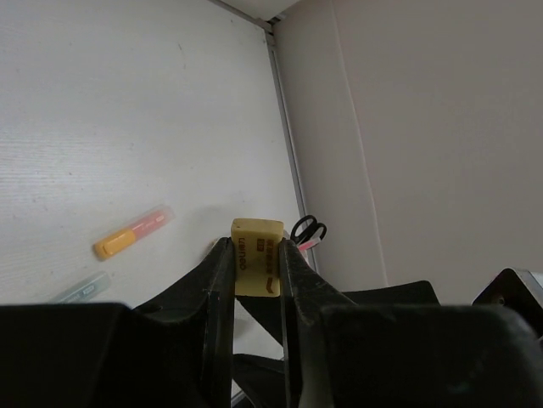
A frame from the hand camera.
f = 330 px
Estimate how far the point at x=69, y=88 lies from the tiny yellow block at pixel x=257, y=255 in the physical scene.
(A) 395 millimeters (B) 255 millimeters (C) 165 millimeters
(A)
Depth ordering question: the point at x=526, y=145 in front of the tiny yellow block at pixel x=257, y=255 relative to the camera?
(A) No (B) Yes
(A)
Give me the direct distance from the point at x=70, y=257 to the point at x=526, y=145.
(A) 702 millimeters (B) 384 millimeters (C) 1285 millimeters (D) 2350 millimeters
(A)
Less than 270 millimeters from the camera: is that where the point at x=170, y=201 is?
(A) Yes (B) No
(B)
